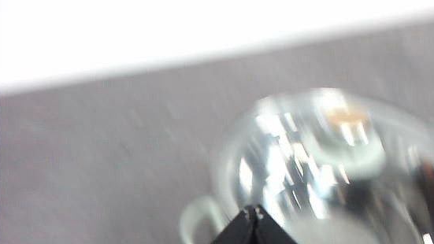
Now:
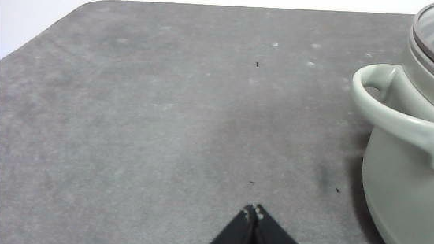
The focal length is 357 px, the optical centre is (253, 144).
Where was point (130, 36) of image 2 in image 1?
out of view
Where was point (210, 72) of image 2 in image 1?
[87, 173]
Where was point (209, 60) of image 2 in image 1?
[84, 159]
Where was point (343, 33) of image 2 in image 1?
[196, 94]
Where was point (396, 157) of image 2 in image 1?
out of view
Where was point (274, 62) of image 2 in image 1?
[142, 145]
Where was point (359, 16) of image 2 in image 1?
[208, 70]
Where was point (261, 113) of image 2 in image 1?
[140, 208]
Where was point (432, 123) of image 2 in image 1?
out of view
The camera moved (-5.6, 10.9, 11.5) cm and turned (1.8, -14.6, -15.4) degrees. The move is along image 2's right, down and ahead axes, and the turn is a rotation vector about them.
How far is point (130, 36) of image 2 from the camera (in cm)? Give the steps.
Match in image 1: out of view, so can't triangulate
Estimated depth ~ 56.4 cm
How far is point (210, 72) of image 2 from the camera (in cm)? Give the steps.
Match in image 1: (87, 173)
Lens distortion: small
With the camera's turn undone = (87, 173) rotated by (-1.8, 14.6, 15.4) degrees = (184, 151)
Shift in y = 151 - 72 = 79 px
Pixels from centre = 151 - 144 = 7 px
Depth = (focal length * move down - pixels from centre * move ahead) / shift = (357 * 10.9 - 7 * 11.5) / 79 = (3891.3 - 80.5) / 79 = 3810.8 / 79 = 48.2 cm
